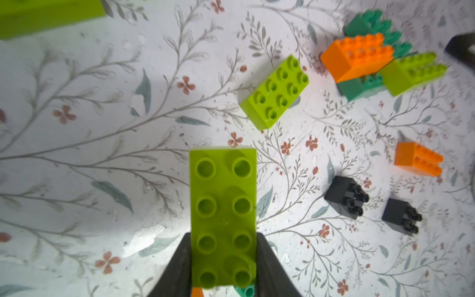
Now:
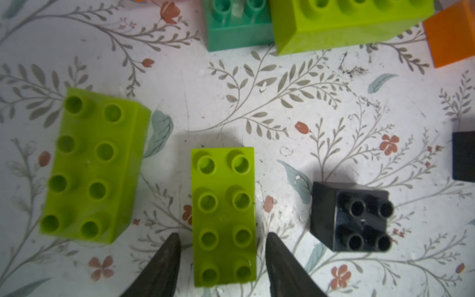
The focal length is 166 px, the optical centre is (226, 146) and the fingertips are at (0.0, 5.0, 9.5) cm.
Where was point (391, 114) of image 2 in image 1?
[373, 170]
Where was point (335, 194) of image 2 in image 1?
[349, 182]
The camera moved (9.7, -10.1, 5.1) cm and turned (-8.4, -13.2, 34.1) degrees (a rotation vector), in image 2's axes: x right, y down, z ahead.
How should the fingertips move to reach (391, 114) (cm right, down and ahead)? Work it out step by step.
Match in image 1: (373, 170)
Lens distortion: small
Corrected for the turn = (373, 170) rotated by (8.4, 13.2, -34.1) degrees = (441, 22)
Shift in y = 22 - 114 = -92 px
Pixels from centre = 22 - 146 = -124 px
Depth = (focal length · move down - pixels from centre · move ahead) / shift = (166 · (-10.1) - (-124) · 5.1) / (-92) = (-1676.6 - (-632.4)) / (-92) = -1044.2 / (-92) = 11.3 cm
Right of the camera ≈ 11.4 cm
Down from the camera ≈ -2.1 cm
Offset = (right, down, depth) - fingertips = (11.4, -2.1, 11.3) - (0.0, 5.0, 9.5) = (11.4, -7.1, 1.8) cm
If I closed now, would that point be between the fingertips? no
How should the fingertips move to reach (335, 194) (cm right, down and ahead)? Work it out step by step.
Match in image 1: (349, 182)
Lens distortion: small
Corrected for the turn = (349, 182) rotated by (8.4, 13.2, -34.1) degrees = (413, 57)
Shift in y = 57 - 194 = -137 px
Pixels from centre = 57 - 146 = -89 px
Depth = (focal length · move down - pixels from centre · move ahead) / shift = (166 · (-10.1) - (-89) · 5.1) / (-137) = (-1676.6 - (-453.9)) / (-137) = -1222.7 / (-137) = 8.9 cm
Right of the camera ≈ 5.9 cm
Down from the camera ≈ 2.4 cm
Offset = (right, down, depth) - fingertips = (5.9, 2.4, 8.9) - (0.0, 5.0, 9.5) = (5.9, -2.6, -0.6) cm
If I closed now, would that point be between the fingertips? no
